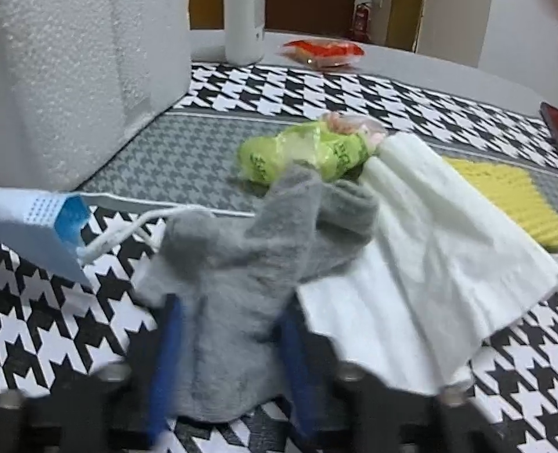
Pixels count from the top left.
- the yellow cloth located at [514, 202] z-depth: 0.179 meters
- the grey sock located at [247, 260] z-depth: 0.117 meters
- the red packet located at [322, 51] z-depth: 0.336 meters
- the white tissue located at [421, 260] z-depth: 0.140 meters
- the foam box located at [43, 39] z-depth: 0.118 meters
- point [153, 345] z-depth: 0.088 meters
